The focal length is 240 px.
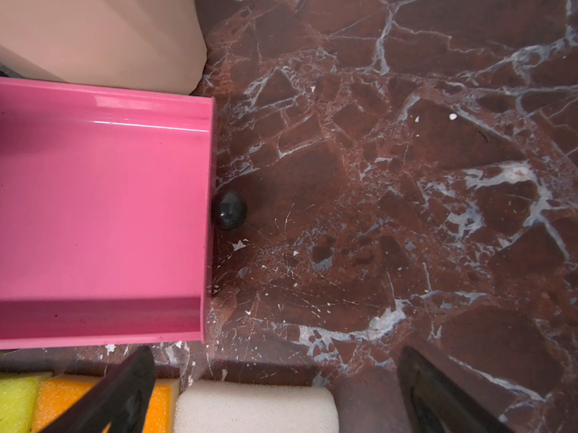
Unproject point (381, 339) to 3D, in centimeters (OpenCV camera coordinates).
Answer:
(6.9, 8.8, 19.0)

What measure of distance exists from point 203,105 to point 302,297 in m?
0.17

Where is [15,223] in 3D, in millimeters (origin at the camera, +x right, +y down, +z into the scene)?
(-207, 5, 169)

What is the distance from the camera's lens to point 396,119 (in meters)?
0.23

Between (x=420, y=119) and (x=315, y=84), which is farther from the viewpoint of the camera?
(x=315, y=84)

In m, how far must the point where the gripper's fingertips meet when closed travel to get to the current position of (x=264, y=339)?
0.11

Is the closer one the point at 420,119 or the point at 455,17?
the point at 420,119

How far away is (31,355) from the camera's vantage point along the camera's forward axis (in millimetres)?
213

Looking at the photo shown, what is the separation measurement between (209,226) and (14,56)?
17.1cm

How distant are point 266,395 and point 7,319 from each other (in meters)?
0.18

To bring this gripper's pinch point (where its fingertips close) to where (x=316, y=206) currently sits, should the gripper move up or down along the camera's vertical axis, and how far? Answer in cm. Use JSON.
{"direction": "up", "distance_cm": 6.0}

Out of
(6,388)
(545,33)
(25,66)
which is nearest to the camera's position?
(25,66)

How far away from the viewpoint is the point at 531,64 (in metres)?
0.24

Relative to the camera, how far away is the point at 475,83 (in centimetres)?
23.6

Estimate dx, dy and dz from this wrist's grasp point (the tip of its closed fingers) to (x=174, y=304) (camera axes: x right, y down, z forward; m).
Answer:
(-0.083, 0.012, 0.087)

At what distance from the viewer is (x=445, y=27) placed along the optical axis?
0.25 meters

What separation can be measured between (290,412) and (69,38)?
274 mm

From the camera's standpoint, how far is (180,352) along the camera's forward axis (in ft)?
0.66

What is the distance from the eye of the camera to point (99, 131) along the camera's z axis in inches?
7.75

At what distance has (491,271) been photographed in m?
0.20

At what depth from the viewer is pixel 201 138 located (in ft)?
0.72

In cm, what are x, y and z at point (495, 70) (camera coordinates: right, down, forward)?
(18.8, -12.5, 23.7)

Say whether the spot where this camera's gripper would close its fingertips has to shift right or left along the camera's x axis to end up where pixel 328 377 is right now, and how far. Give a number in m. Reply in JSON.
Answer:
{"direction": "right", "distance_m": 0.035}

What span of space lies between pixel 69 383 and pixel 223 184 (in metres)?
0.20

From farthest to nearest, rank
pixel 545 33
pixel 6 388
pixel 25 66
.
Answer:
1. pixel 545 33
2. pixel 6 388
3. pixel 25 66

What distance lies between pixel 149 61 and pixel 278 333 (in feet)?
0.78
